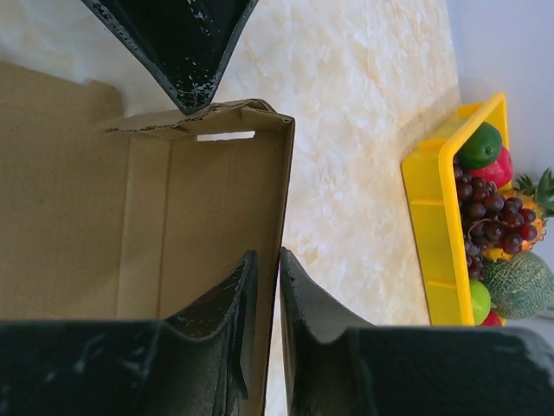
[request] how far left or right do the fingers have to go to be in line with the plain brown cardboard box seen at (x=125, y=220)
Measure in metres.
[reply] My estimate is 0.079 metres to the left.
